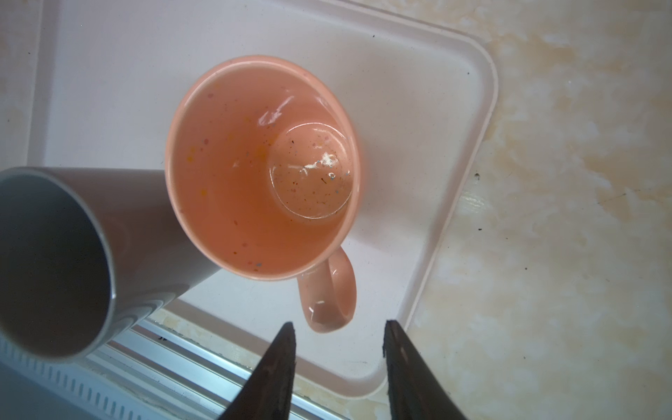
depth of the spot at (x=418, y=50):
16.9 cm.
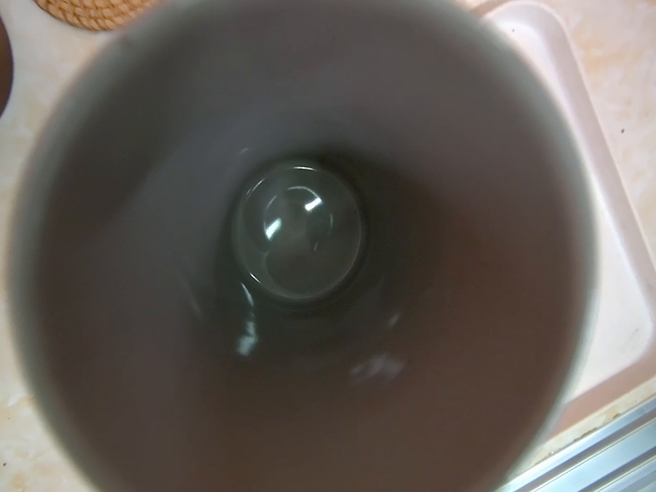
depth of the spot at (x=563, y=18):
19.2 cm.
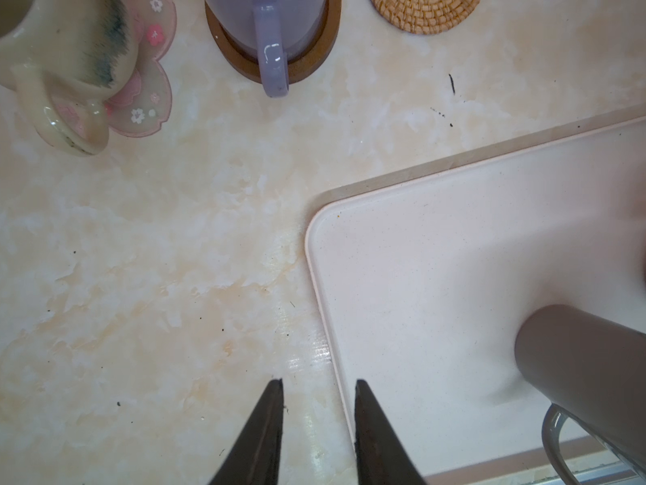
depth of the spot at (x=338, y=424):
26.5 cm.
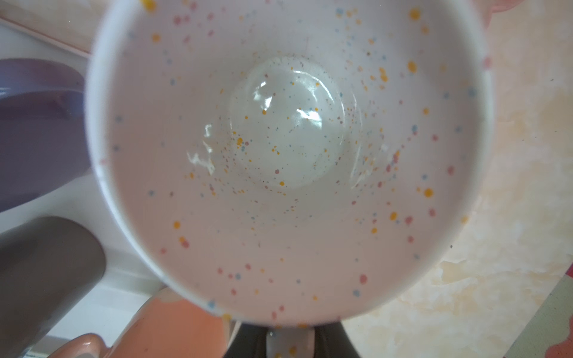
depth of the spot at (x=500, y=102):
18.4 cm.
